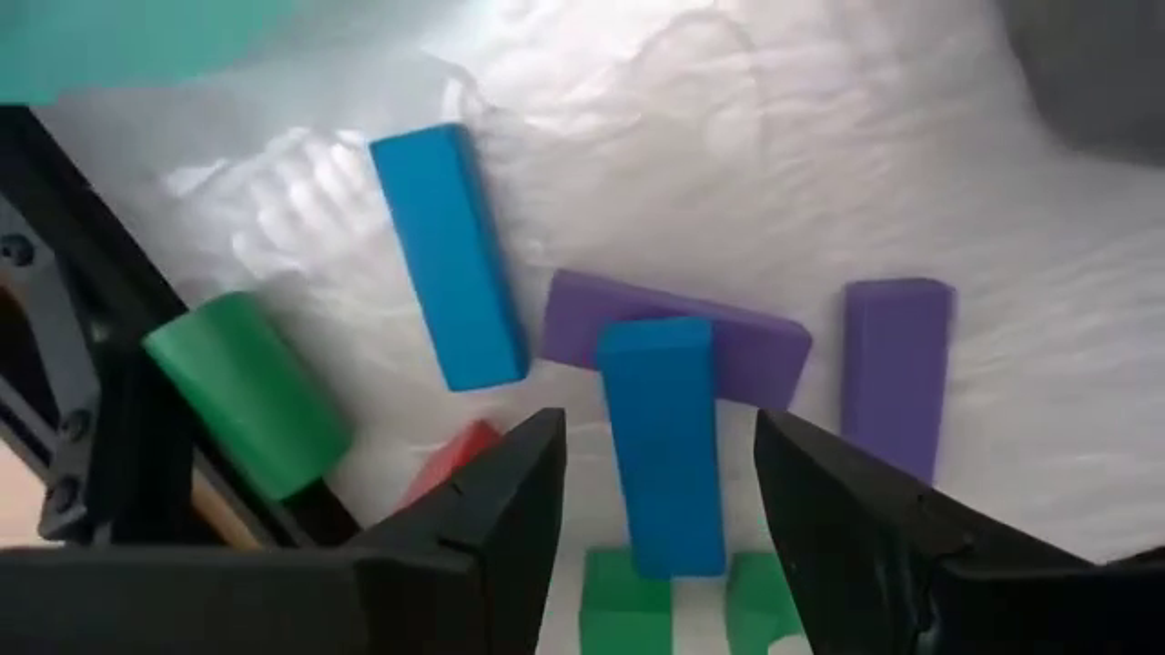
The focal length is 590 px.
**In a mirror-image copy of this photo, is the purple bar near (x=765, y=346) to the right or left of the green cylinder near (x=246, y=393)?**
Left.

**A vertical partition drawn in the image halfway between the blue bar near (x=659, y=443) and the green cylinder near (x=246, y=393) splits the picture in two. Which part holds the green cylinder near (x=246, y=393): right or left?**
Left.

